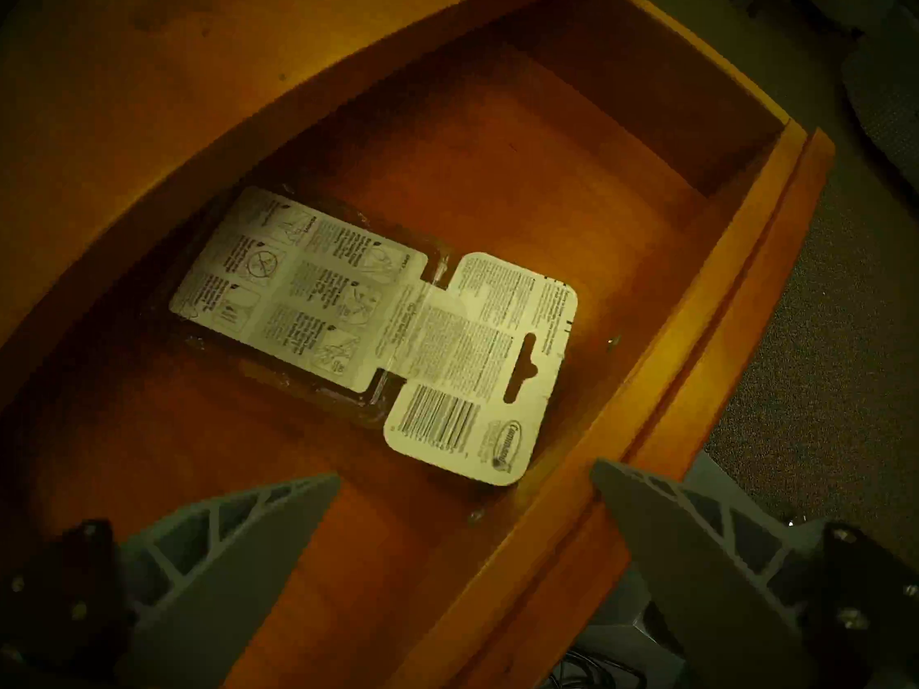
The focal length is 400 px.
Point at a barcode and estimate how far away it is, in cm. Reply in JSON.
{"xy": [437, 418], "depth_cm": 15.8}
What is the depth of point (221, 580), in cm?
6.2
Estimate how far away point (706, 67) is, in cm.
18.8
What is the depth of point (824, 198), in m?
1.043
